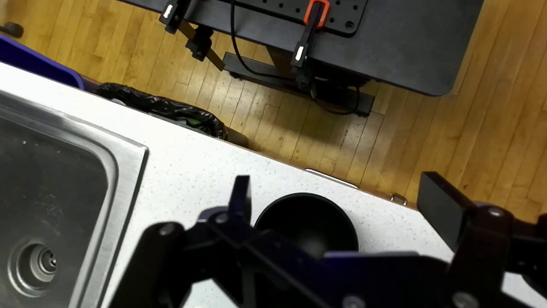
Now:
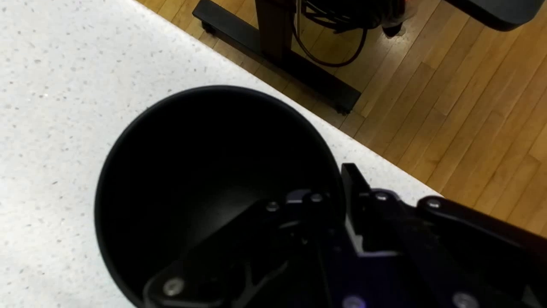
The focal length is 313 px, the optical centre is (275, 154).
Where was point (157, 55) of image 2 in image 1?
[248, 171]
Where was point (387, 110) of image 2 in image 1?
[401, 103]
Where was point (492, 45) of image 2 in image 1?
[486, 21]
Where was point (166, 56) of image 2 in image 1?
[252, 170]
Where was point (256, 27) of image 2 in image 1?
[272, 64]
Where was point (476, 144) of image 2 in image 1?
[490, 113]
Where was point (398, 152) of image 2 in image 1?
[420, 137]
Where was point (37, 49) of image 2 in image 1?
[191, 181]
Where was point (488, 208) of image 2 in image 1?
[515, 167]
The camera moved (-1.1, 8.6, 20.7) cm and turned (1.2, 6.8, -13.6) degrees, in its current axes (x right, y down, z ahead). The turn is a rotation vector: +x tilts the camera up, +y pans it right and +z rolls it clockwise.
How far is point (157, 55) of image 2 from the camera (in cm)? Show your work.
Match in image 1: (248, 171)
Lens distortion: small
Without the rotation = (248, 171) rotated by (-1.2, -6.8, 13.6) degrees = (206, 166)
Parallax in y = 166 - 55 = 111 px
Pixels from centre = 166 - 154 = 12 px
Depth = (focal length * move down - pixels from centre * move ahead) / parallax = (313 * 8.6 - 12 * 20.7) / 111 = (2691.8 - 248.4) / 111 = 2443.4 / 111 = 22.0 cm
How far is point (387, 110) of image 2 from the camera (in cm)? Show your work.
Match in image 1: (401, 103)
Lens distortion: small
Without the rotation = (401, 103) rotated by (-1.2, -6.8, 13.6) degrees = (367, 137)
Parallax in y = 137 - 110 = 27 px
Pixels from centre = 137 - 154 = -17 px
Depth = (focal length * move down - pixels from centre * move ahead) / parallax = (313 * 8.6 - (-17) * 20.7) / 27 = (2691.8 - (-351.9)) / 27 = 3043.7 / 27 = 112.7 cm
